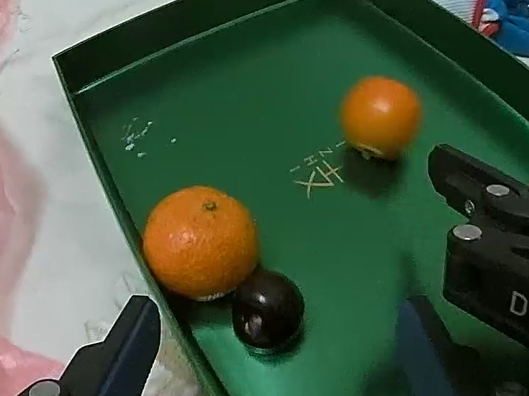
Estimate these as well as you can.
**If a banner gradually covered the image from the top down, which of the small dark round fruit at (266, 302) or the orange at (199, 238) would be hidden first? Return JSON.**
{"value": "the orange"}

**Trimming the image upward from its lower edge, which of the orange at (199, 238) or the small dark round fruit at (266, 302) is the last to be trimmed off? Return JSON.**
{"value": "the orange"}

